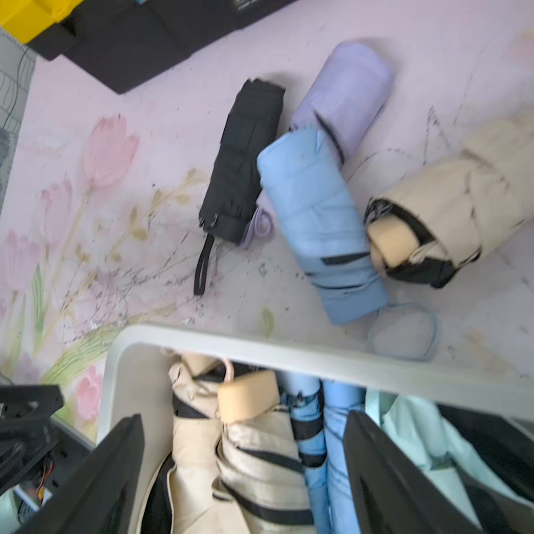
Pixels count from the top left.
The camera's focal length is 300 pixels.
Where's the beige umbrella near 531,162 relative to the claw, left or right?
Right

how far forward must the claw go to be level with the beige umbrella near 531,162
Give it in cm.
Around 14.2 centimetres

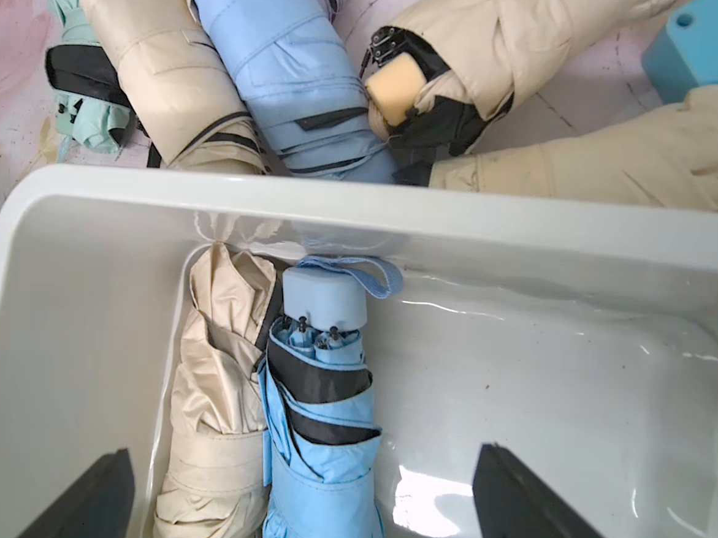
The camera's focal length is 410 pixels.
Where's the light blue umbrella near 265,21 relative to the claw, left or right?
Left

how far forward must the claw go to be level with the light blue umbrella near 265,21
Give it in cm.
Around 18.2 centimetres

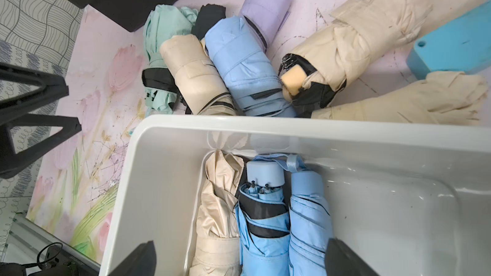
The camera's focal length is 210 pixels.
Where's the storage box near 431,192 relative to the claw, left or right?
Right

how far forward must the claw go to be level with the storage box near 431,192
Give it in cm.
Around 10.0 centimetres

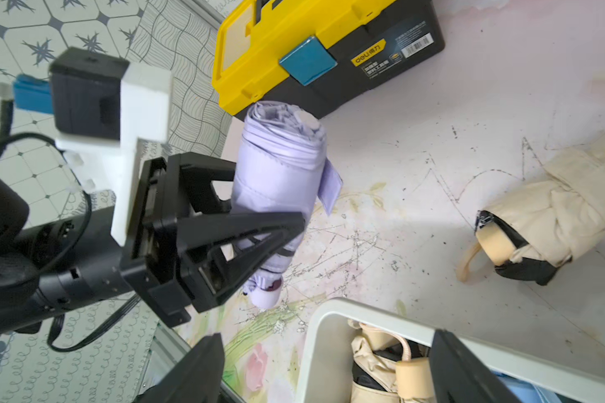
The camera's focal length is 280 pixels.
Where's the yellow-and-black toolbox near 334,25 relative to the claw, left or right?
Right

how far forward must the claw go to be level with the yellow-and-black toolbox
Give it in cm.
Around 33.7 centimetres

